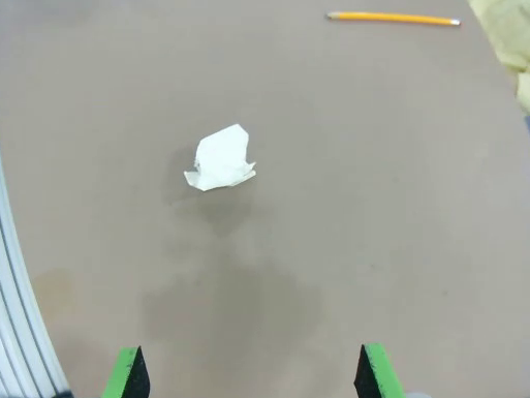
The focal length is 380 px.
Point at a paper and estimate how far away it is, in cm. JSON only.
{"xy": [221, 166], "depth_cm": 30.1}
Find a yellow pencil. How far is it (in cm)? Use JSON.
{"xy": [345, 17], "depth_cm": 34.3}
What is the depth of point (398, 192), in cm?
35.1
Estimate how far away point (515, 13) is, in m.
0.424
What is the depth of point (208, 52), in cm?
33.3
